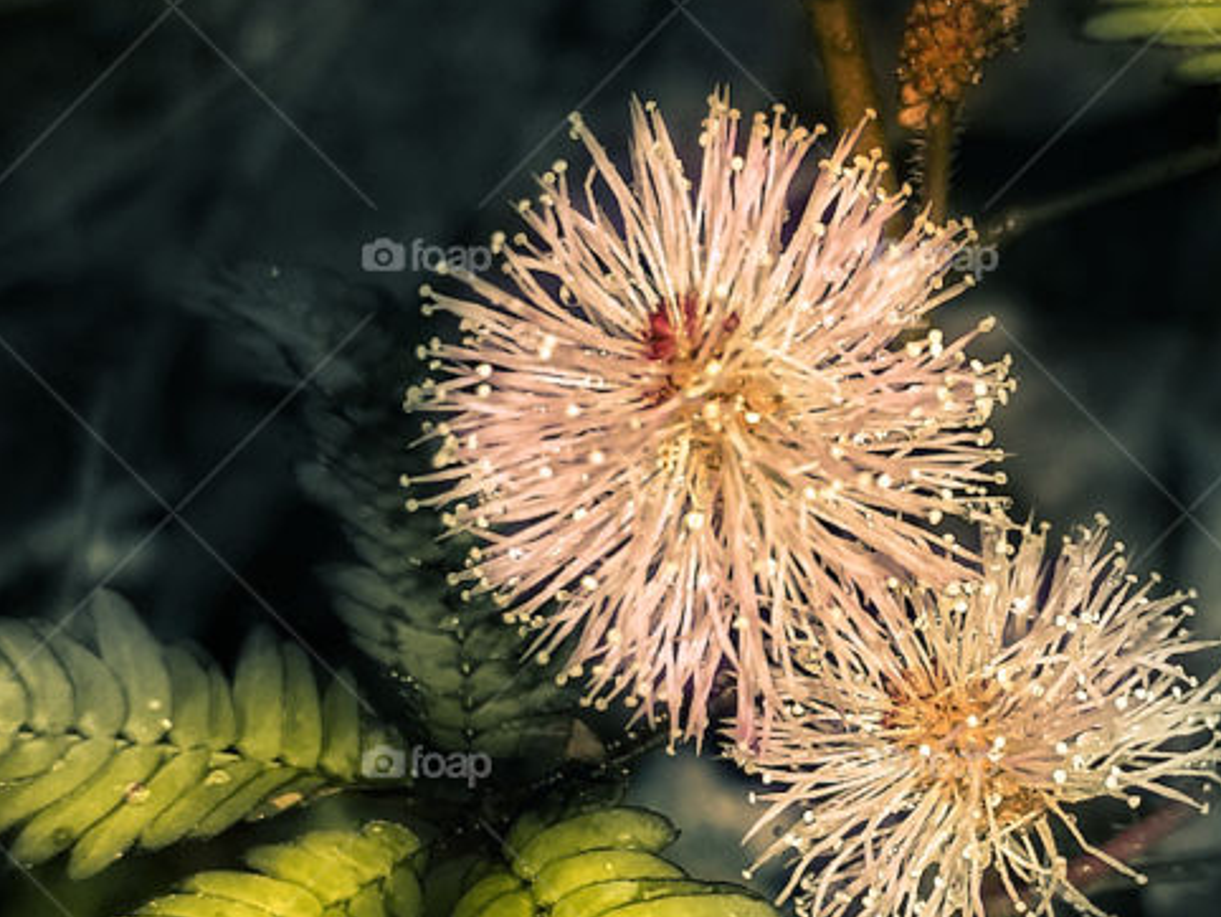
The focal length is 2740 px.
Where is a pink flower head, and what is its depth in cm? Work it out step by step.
Pixel: (710, 409)
Endpoints: (586, 682), (822, 138)
Apparent size = √((822 − 586)² + (682 − 138)²) = 593 px
Real size ≈ 2.1 cm
Distance = focal length × real size ÷ apparent size = 2740 × 2.1 ÷ 593 = 9.7 cm
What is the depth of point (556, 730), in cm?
10.1
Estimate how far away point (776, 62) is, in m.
0.12
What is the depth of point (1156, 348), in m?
0.12
